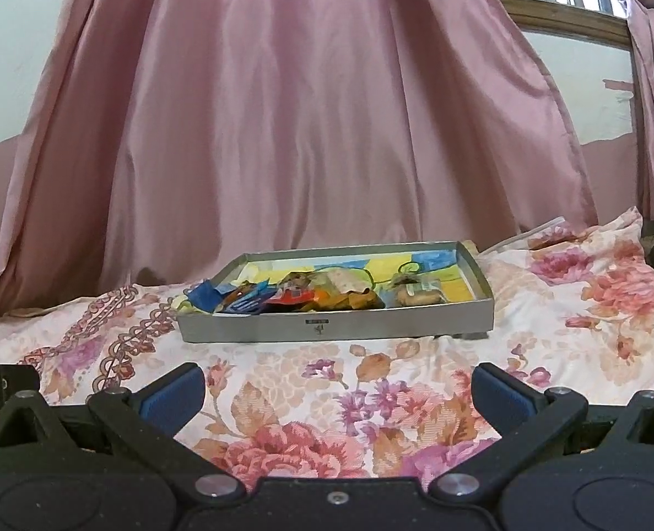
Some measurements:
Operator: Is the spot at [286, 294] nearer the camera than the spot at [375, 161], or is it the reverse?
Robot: The spot at [286, 294]
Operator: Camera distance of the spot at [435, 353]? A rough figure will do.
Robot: 39cm
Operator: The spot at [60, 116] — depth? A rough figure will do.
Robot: 54cm
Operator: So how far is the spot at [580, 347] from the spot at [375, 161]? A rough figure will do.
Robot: 48cm
